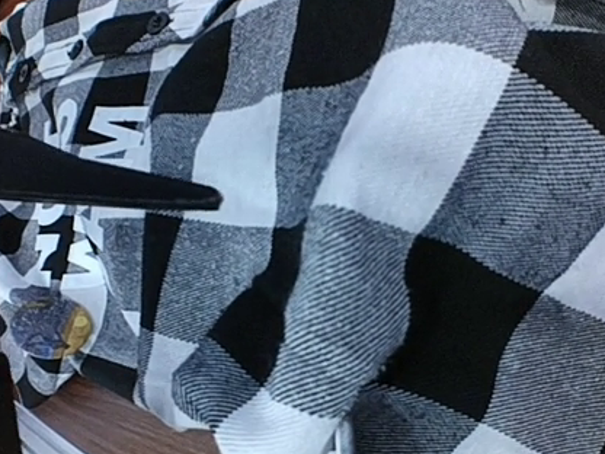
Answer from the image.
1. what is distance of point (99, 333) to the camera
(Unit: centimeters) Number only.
22.8
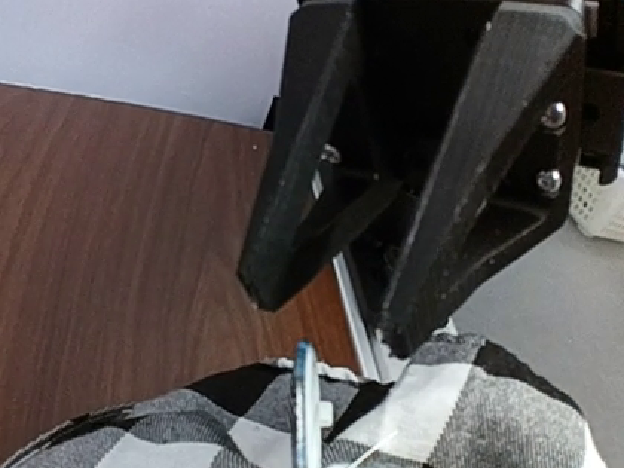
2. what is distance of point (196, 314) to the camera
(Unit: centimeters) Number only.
29.7
